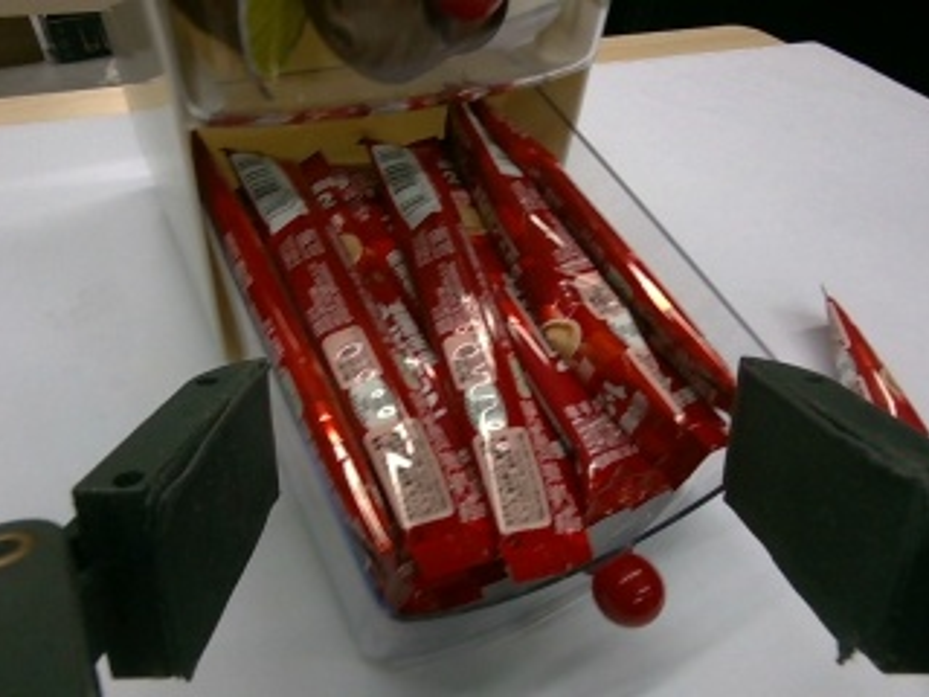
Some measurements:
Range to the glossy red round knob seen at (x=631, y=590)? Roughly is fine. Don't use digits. Fifteen centimetres.
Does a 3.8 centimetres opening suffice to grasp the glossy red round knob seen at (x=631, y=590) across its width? Yep.
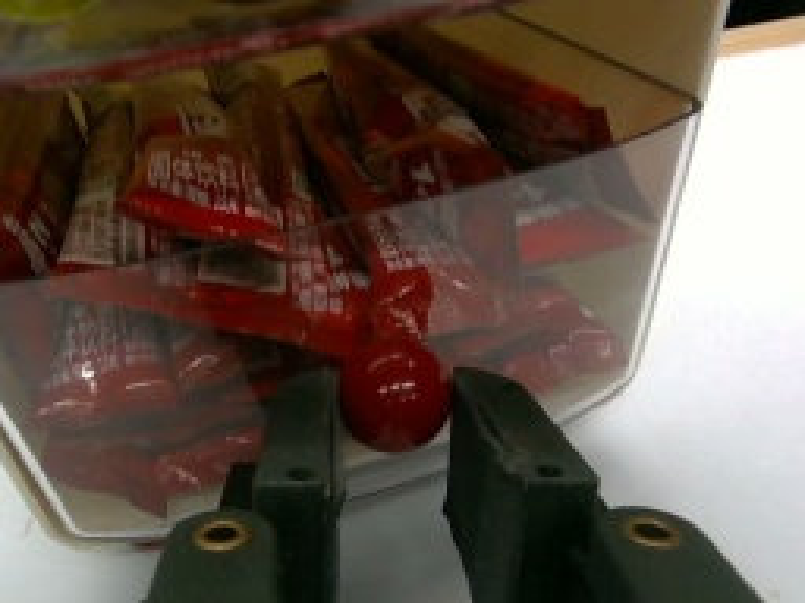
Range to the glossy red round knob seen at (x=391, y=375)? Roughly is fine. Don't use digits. Nine centimetres.
